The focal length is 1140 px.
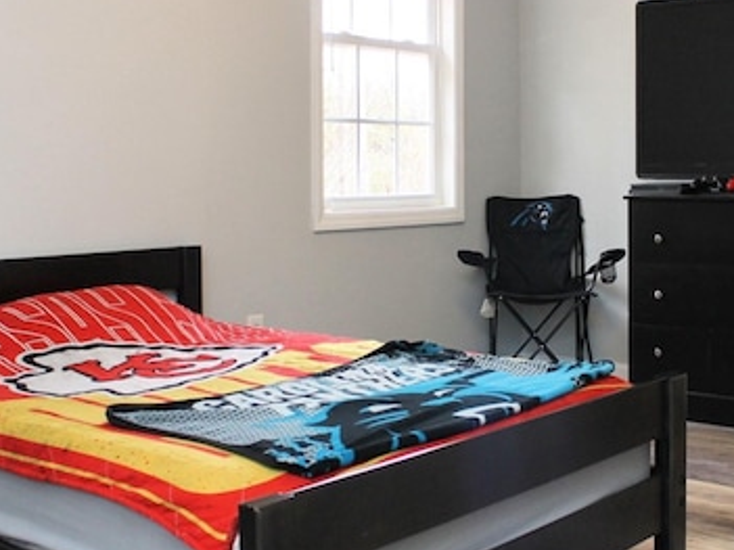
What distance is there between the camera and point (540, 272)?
16.9ft

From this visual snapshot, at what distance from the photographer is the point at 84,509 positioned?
7.57 feet

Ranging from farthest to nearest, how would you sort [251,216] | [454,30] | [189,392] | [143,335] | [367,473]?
[454,30]
[251,216]
[143,335]
[189,392]
[367,473]

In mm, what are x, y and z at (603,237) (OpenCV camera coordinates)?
(1118, -177, 5321)

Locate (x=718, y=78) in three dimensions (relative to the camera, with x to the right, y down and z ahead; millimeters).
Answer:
(1462, -817, 4612)

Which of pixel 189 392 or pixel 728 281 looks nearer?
pixel 189 392

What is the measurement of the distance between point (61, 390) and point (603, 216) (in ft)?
10.3

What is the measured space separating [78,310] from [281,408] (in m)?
1.19

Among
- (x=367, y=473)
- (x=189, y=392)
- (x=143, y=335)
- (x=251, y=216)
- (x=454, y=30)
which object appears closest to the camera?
(x=367, y=473)

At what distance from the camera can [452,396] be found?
263 centimetres

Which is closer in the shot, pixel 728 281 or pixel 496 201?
pixel 728 281

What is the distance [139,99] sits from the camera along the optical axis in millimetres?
3983

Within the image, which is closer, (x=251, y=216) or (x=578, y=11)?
(x=251, y=216)

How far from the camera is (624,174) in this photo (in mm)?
5227

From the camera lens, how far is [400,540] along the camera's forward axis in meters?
2.14

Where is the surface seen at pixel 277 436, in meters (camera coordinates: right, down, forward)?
(-0.17, 0.31, 2.28)

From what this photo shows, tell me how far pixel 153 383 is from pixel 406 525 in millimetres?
1036

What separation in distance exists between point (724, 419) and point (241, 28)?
7.89 ft

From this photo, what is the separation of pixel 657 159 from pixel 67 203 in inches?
96.8

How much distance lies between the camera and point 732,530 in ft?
10.4

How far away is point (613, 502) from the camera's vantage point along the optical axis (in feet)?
8.83

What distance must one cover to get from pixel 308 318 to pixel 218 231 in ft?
1.87

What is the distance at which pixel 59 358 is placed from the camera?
3.23m
